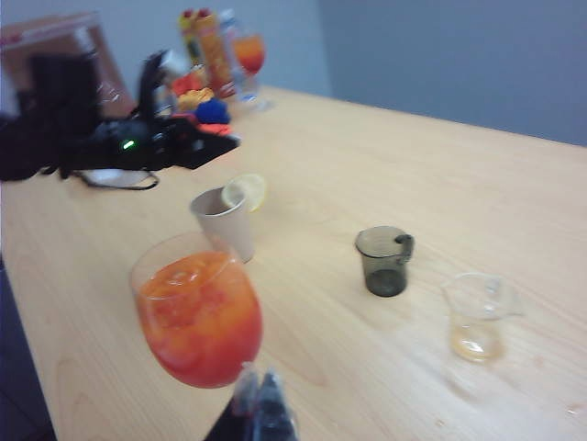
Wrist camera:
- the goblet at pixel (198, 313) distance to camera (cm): 24.1
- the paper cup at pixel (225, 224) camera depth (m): 0.520
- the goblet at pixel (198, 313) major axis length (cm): 10.0
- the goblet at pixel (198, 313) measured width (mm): 72
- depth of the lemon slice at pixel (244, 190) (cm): 54.6
